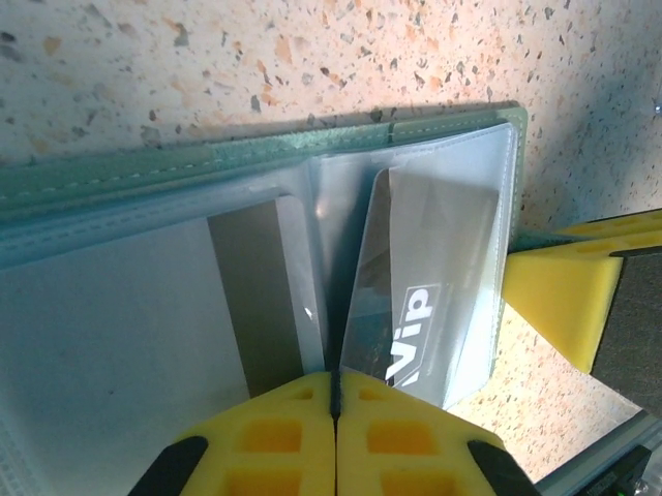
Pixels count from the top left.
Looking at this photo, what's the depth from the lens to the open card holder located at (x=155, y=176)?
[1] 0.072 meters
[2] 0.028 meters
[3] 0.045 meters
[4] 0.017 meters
1
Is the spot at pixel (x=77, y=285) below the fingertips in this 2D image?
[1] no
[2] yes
1
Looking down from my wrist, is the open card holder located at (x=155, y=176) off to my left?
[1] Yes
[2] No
1
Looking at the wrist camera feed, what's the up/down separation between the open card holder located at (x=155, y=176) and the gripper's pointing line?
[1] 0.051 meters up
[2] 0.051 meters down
1
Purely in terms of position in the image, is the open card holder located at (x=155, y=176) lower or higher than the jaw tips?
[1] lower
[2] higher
2
